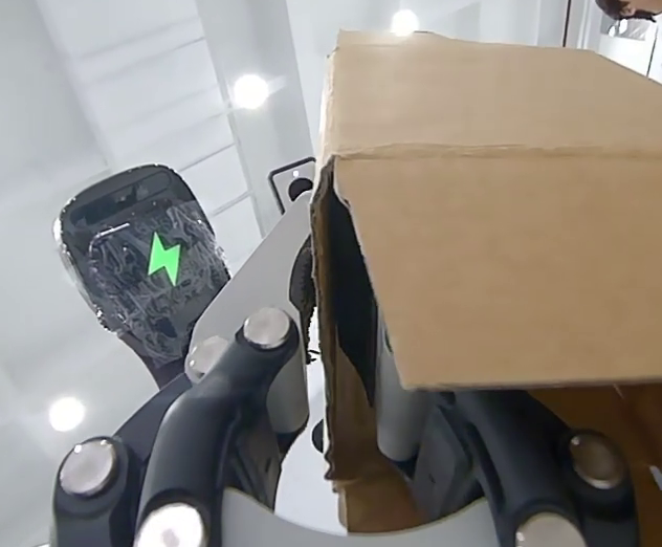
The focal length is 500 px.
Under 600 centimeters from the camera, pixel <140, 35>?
yes

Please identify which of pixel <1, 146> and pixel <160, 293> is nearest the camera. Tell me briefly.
It looks like pixel <160, 293> is nearer.

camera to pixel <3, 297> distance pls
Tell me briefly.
Roughly 351 centimeters.

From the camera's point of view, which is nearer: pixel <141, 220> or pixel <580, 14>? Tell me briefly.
Pixel <141, 220>.

